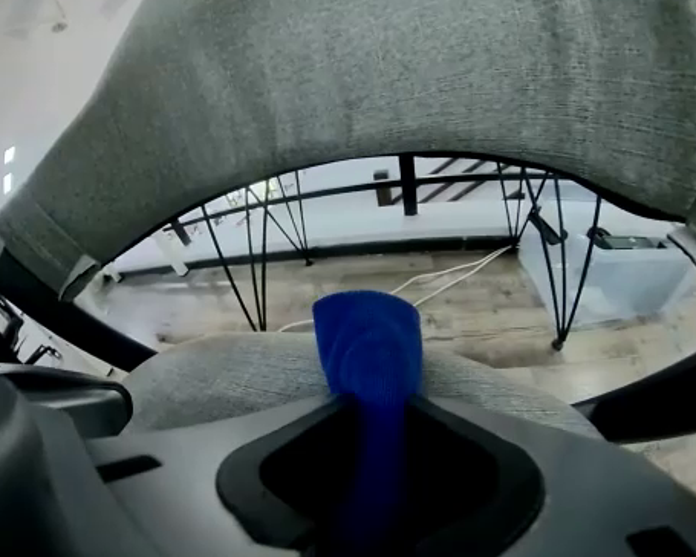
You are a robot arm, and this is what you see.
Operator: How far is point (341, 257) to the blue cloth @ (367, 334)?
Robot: ~89.8 cm.
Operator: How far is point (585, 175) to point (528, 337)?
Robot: ~62.1 cm.
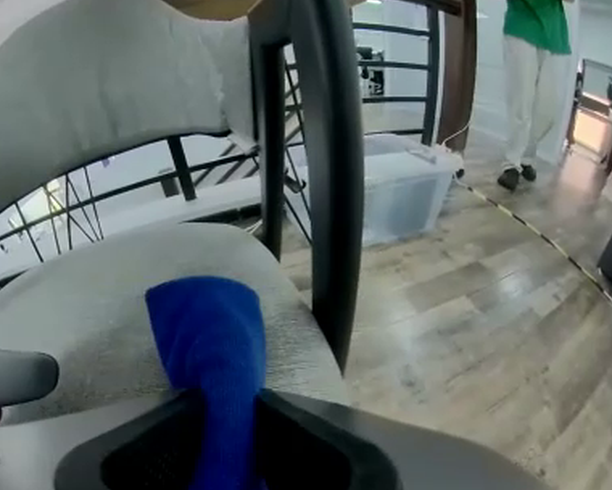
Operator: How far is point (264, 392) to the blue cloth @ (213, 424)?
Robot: ~2.5 cm.
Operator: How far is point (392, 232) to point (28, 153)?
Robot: ~103.6 cm.
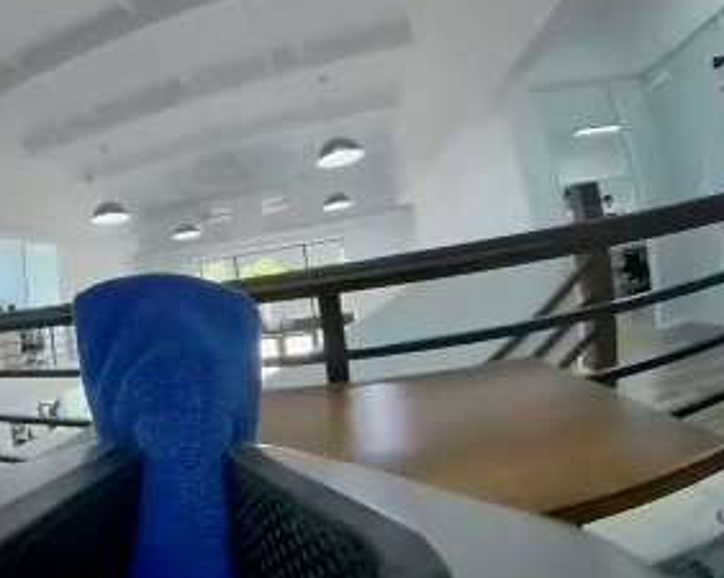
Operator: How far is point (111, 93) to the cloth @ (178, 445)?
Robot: ~483.1 cm.
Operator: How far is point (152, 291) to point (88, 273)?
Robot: ~662.8 cm.
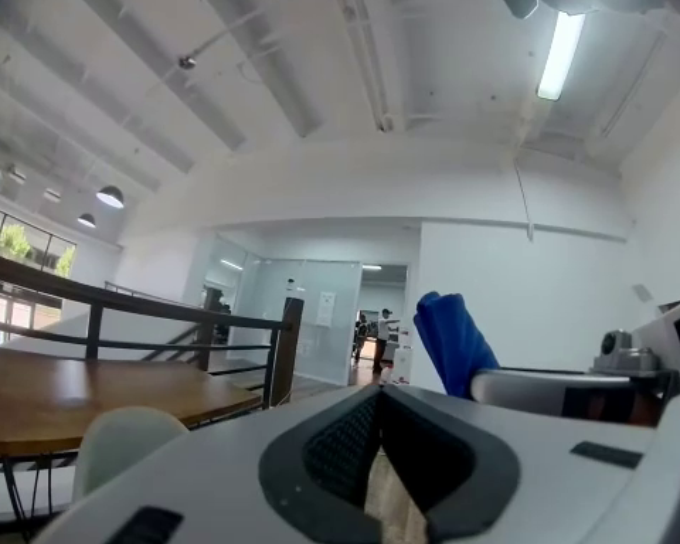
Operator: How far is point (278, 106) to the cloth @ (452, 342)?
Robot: ~311.5 cm.
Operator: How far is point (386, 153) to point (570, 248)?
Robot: ~214.1 cm.
